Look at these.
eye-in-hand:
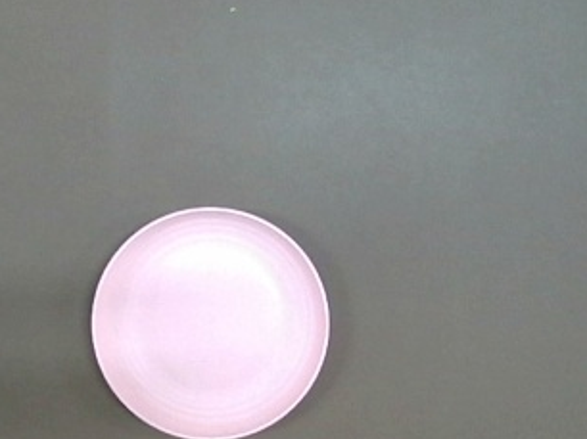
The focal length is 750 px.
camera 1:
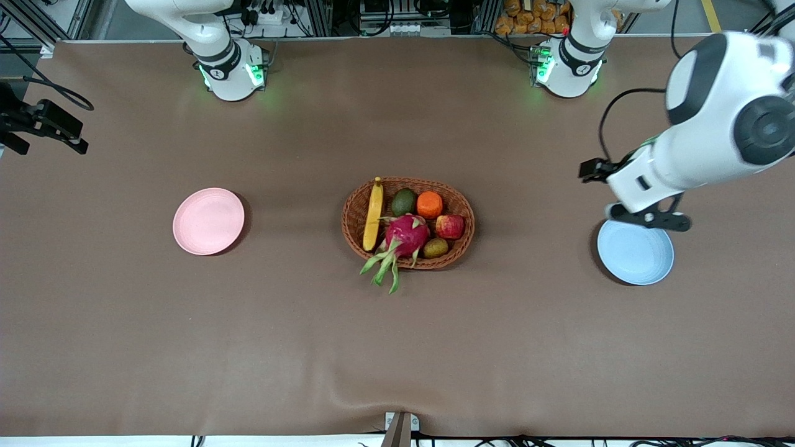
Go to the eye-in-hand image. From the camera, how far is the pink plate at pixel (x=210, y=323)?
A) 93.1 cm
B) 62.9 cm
B)
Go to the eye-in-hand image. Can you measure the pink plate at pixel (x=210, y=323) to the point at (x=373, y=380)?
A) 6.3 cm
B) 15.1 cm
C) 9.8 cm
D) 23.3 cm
B)
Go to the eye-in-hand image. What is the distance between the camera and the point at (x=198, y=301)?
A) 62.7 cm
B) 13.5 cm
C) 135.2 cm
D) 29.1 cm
A)
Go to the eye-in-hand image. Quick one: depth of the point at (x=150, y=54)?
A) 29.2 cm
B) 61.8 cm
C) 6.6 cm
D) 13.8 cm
B)
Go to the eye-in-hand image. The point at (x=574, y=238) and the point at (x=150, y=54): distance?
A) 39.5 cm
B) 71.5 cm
A)
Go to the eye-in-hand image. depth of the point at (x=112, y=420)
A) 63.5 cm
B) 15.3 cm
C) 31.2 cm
A)
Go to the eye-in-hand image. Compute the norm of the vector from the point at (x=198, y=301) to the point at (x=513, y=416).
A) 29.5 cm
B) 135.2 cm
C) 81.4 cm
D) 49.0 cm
A)
